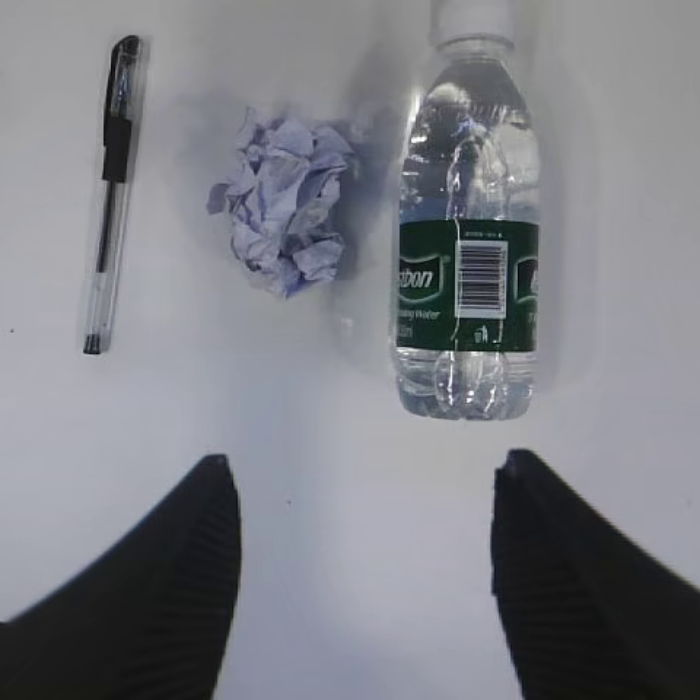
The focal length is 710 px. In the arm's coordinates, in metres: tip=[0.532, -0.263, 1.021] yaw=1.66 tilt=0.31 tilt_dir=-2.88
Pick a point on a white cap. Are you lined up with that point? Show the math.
White cap: at (483, 25)
Where the gripper would land: (377, 316)
Gap right in the image ≈ 0.045 m
Gap up in the image ≈ 0.125 m
Image right, in the arm's axes = (cos(yaw), sin(yaw)) = (cos(1.66), sin(1.66)) = (-0.089, 0.996)
Image up, in the arm's axes = (-sin(yaw), cos(yaw)) = (-0.996, -0.089)
Move = gap right × image right + gap up × image up = 0.045 × (-0.089, 0.996) + 0.125 × (-0.996, -0.089) = (-0.129, 0.034) m
Goal = tip + move = (0.532, -0.263) + (-0.129, 0.034) = (0.403, -0.229) m
Distance to move = √((-0.129)² + 0.034²) = 0.133 m
Lined up (within 0.02 m)? 0.133 ≥ 0.02, so no
